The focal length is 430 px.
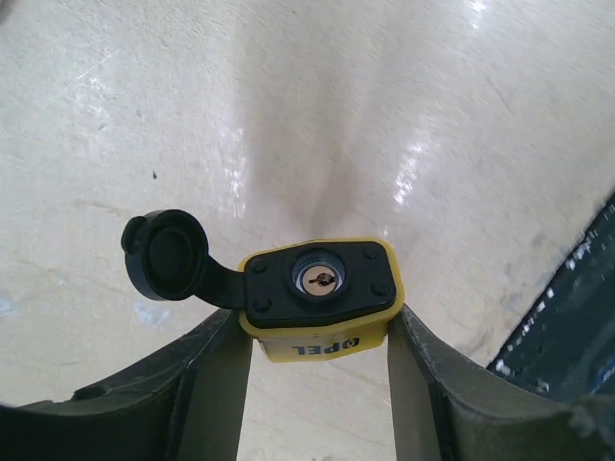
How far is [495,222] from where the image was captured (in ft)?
0.612

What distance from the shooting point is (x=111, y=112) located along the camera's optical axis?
168 millimetres

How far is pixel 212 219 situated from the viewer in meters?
0.189

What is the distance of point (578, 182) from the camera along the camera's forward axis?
176mm

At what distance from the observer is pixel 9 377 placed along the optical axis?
0.237 metres

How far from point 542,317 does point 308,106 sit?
157 mm

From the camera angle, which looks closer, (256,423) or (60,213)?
(60,213)

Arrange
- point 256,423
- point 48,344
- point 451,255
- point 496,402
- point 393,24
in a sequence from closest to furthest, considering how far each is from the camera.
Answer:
point 496,402 → point 393,24 → point 451,255 → point 48,344 → point 256,423

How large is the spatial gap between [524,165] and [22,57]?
19.4cm

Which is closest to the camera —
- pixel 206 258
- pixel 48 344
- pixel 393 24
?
pixel 206 258

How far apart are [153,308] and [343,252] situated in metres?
0.123

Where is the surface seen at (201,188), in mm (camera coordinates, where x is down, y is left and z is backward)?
(-17, 43, -182)

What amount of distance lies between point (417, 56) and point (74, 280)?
0.583 feet

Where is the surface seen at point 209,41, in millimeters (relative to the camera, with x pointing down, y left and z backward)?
(-66, 34, -155)

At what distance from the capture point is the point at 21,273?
204 mm

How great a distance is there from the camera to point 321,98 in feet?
0.535

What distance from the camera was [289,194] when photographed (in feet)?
0.599

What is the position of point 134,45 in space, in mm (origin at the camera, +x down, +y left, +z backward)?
(-65, 60, -156)

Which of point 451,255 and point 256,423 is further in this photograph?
point 256,423

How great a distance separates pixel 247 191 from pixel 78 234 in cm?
7.7

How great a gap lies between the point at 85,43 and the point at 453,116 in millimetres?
136

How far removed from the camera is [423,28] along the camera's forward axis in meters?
0.150

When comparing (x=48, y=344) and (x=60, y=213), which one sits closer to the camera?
(x=60, y=213)
